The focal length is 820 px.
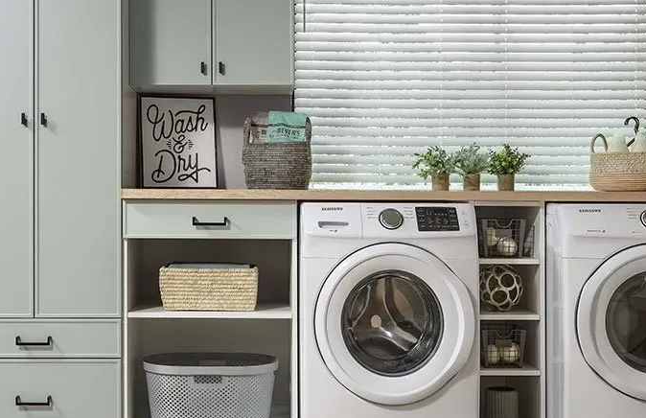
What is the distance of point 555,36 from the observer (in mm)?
3493

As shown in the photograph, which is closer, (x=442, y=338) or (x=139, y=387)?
(x=442, y=338)

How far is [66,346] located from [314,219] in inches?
39.0

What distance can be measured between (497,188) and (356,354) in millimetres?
1033

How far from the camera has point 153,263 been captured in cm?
334

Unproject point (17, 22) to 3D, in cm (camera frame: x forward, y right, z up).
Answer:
(290, -106, 65)

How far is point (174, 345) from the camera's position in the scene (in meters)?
3.33

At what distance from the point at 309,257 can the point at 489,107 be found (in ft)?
4.04

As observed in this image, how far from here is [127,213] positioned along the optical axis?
2906 millimetres

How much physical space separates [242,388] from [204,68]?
1.18 meters

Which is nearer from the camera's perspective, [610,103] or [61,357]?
[61,357]

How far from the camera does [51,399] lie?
2887mm

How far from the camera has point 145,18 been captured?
3057 millimetres

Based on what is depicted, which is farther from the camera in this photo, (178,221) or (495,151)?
(495,151)

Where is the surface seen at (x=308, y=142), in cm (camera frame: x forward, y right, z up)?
(315, -6, 26)

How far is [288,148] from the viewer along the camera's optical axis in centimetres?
302

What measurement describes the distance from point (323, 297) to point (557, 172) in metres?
1.37

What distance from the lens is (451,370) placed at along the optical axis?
267 cm

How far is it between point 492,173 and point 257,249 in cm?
100

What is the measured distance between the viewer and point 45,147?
2899 millimetres

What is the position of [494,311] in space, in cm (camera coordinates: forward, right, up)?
(299, 63, -38)
